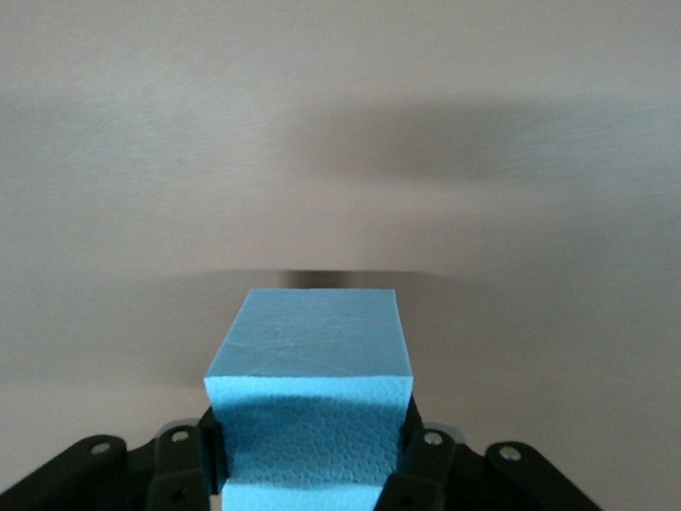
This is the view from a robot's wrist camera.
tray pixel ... Not visible.
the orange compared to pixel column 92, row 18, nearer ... Not found.
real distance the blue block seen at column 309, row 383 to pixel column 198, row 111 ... 12.5 centimeters.
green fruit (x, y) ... Not found.
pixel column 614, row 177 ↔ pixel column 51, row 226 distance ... 25.6 centimeters.
